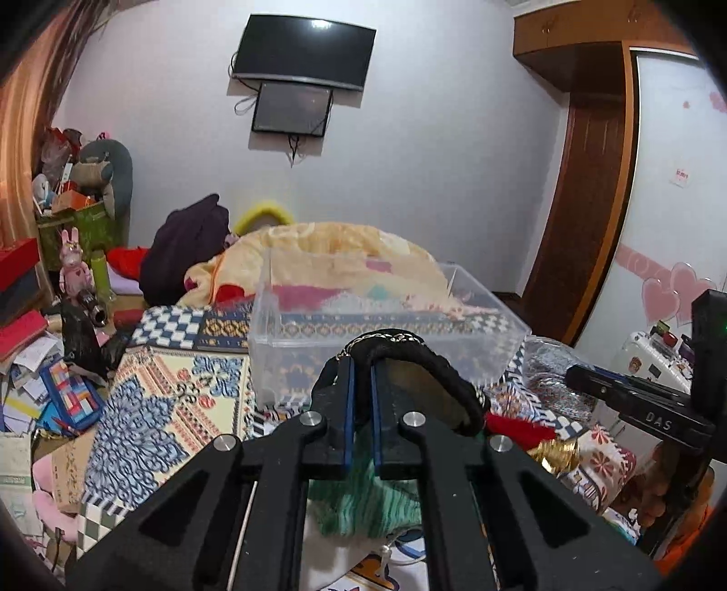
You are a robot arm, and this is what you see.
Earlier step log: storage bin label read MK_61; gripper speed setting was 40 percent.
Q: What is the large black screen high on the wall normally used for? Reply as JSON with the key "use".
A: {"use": "watching video or television"}
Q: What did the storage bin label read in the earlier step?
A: The storage bin label read MK_61.
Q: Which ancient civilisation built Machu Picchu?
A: The Inca
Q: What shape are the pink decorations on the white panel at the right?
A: The larger pink decorations are heart-shaped.
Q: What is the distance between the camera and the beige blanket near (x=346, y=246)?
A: Roughly 2.8 feet
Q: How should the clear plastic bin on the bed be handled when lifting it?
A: Grip it firmly and keep it level.
